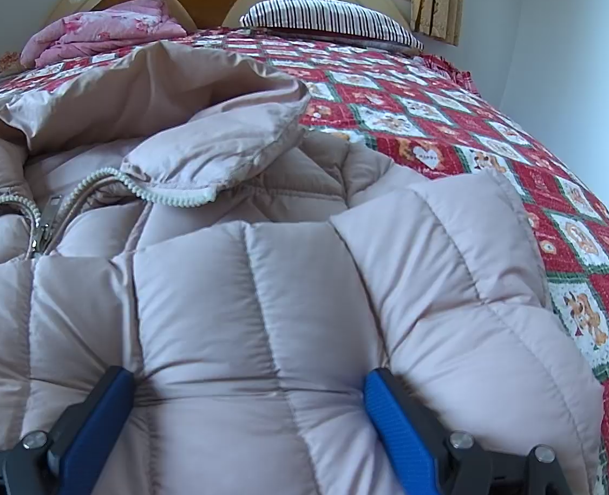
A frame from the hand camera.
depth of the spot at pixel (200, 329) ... 9.4 cm
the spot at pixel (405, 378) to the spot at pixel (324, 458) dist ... 4.0 cm
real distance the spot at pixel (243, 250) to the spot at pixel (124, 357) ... 5.3 cm
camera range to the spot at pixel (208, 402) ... 8.5 cm
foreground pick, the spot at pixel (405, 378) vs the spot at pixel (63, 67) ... the spot at pixel (405, 378)
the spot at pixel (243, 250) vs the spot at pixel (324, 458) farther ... the spot at pixel (243, 250)
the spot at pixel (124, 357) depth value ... 8.8 cm
